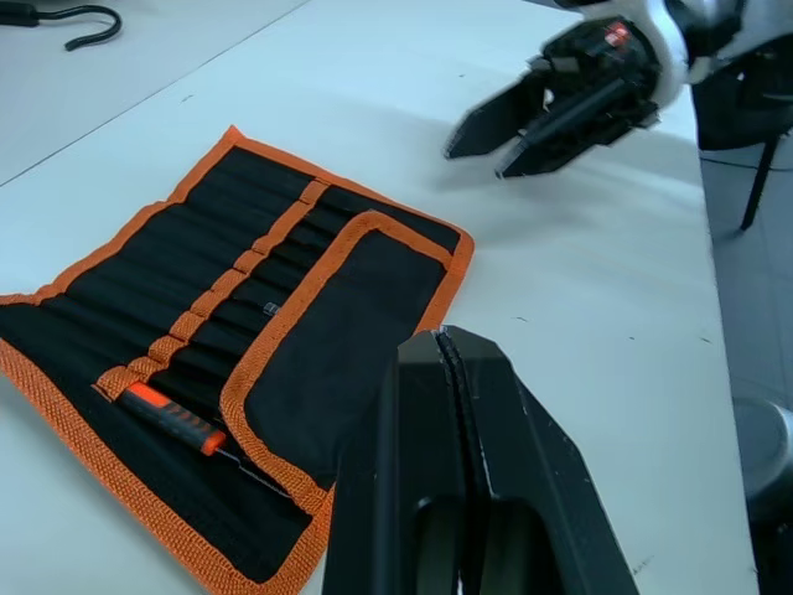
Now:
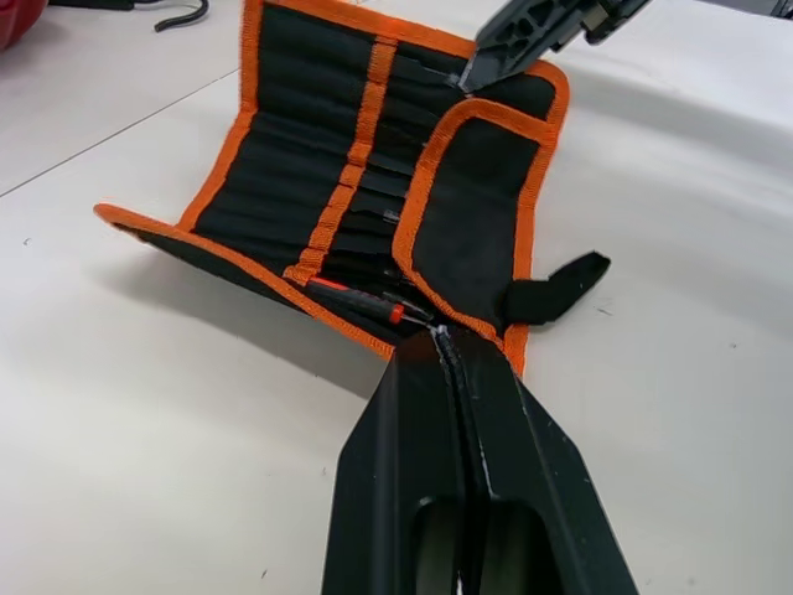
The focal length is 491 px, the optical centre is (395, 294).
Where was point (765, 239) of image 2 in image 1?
[646, 234]
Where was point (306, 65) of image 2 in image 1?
moved
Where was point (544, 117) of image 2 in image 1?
moved
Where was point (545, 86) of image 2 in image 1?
moved
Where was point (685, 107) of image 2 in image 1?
hidden
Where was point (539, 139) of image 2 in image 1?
moved
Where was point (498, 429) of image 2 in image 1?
on the gripper
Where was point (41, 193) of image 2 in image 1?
out of view
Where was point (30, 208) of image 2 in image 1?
out of view
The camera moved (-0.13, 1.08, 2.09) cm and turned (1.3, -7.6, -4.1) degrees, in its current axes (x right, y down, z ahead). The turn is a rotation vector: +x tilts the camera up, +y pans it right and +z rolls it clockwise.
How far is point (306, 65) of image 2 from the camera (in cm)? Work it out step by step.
Same point in image 1: it moved, so can't triangulate
Depth by eye ≈ 24.1 cm
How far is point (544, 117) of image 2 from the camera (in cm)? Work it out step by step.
Same point in image 1: it moved, so can't triangulate
Depth by eye ≈ 23.9 cm
